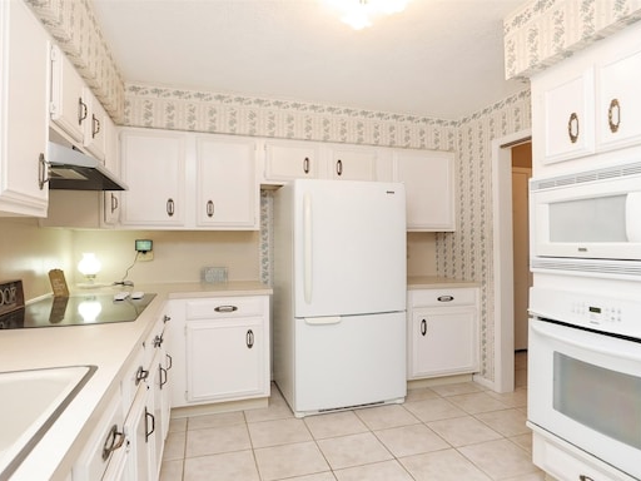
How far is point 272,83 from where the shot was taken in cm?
271

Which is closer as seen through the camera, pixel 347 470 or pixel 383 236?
pixel 347 470

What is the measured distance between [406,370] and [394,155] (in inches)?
66.4

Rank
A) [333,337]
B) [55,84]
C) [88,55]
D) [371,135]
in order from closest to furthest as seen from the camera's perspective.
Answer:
[55,84] < [88,55] < [333,337] < [371,135]

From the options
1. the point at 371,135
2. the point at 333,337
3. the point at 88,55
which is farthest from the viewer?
the point at 371,135

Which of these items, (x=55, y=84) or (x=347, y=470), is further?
(x=347, y=470)

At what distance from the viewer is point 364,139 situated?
3.23 m

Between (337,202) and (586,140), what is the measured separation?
4.73 feet

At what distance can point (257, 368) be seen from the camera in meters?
2.68

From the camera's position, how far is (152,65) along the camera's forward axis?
2.48m

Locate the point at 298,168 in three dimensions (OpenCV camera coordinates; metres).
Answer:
(-0.16, -0.55, 3.06)

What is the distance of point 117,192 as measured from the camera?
2.66 m

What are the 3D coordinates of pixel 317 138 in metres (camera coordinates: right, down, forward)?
(-0.02, -0.79, 3.11)

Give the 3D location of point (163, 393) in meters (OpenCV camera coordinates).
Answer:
(-0.81, 0.79, 2.11)

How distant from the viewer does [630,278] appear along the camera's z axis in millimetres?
1396

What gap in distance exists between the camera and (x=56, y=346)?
4.05 ft

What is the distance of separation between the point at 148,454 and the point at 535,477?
1.77 meters

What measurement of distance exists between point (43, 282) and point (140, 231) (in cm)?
83

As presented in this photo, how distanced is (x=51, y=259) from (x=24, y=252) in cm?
45

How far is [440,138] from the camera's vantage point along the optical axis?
3454 mm

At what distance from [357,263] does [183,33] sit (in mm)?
1654

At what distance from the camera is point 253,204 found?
2.94m

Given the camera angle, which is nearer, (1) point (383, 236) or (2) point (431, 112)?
(1) point (383, 236)
